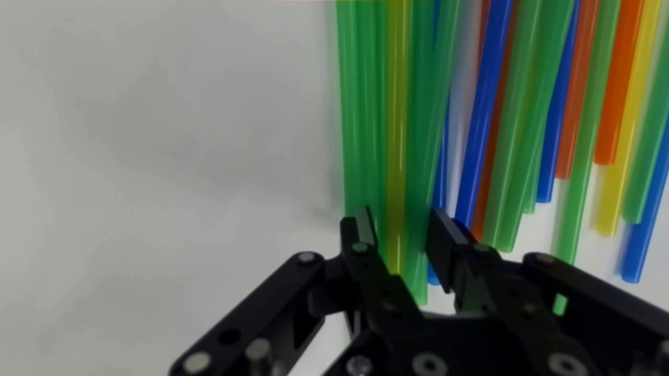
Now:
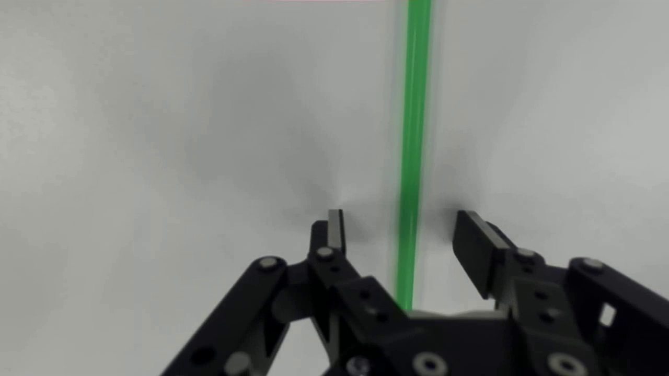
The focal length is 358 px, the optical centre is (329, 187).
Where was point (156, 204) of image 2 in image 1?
out of view
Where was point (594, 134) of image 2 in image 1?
[27, 104]
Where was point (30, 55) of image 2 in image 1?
out of view
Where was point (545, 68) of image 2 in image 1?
out of view
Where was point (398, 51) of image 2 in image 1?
out of view
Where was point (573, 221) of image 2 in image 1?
[53, 197]
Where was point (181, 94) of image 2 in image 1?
out of view
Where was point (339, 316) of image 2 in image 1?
on the gripper
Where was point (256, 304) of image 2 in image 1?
on the gripper
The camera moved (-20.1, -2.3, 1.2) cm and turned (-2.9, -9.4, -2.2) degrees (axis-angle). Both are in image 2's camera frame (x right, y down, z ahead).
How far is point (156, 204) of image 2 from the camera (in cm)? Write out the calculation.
Same point in image 1: out of view, so can't triangulate
Depth ≈ 17.2 cm
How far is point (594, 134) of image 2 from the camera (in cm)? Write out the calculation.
Same point in image 1: (27, 104)
Lens distortion: small
Without the rotation = (27, 104) rotated by (2.9, 9.4, 2.2) degrees = (116, 86)
Parallax in x = 116 - 594 = -478 px
Pixels from centre = 116 - 329 = -213 px
Depth = (focal length * move right - pixels from centre * move ahead) / parallax = (358 * (-20.1) - (-213) * 1.2) / (-478) = (-7195.8 - (-255.6)) / (-478) = -6940.2 / (-478) = 14.5 cm
